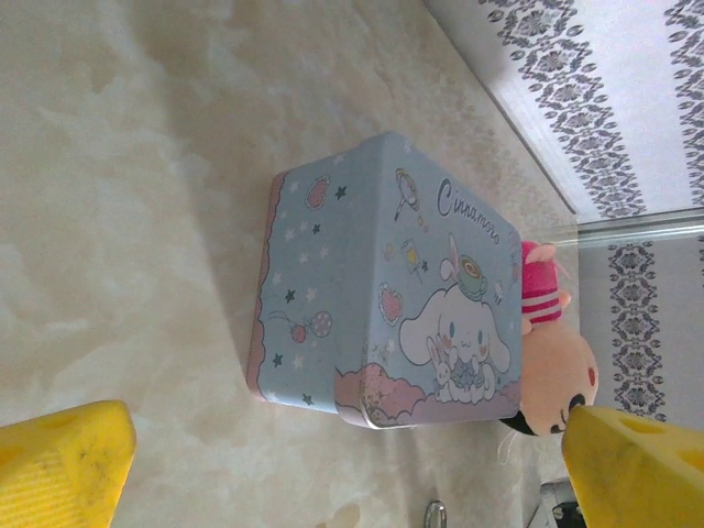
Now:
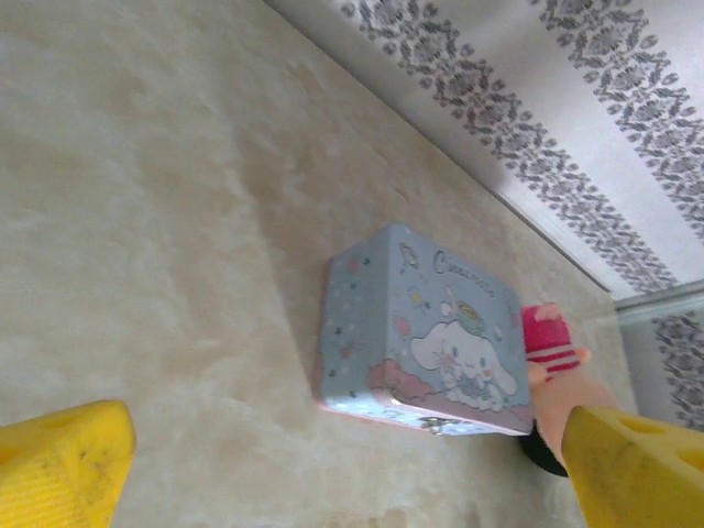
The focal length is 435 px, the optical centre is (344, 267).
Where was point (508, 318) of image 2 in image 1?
[510, 271]
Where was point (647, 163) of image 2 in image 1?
[676, 73]
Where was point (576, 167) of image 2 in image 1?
[594, 68]
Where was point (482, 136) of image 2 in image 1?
[493, 9]
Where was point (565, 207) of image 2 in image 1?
[563, 117]
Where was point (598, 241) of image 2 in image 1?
[584, 160]
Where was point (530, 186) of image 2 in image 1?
[532, 86]
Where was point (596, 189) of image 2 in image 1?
[605, 99]
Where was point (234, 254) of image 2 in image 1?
[118, 165]
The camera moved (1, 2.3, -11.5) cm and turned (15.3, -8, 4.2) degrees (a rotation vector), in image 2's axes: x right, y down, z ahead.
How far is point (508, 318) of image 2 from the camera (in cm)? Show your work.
In image 1: (510, 271)
Lens distortion: small
With the camera's turn undone = (510, 271) rotated by (-15.3, 8, -4.2) degrees = (596, 379)
Parallax in x = 596 - 508 = 88 px
Pixels from centre = 596 - 344 = 252 px
Depth = (focal length * move right - pixels from centre * move ahead) / parallax = (435 * 1 - 252 * (-11.5)) / 88 = (435 - (-2898)) / 88 = 3333 / 88 = 37.9 cm
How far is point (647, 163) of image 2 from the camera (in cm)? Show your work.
In image 1: (676, 73)
Lens distortion: small
With the camera's turn undone = (676, 73) rotated by (-15.3, 8, -4.2) degrees = (734, 160)
Parallax in x = 734 - 647 = 87 px
Pixels from centre = 734 - 344 = 390 px
Depth = (focal length * move right - pixels from centre * move ahead) / parallax = (435 * 1 - 390 * (-11.5)) / 87 = (435 - (-4485)) / 87 = 4920 / 87 = 56.6 cm
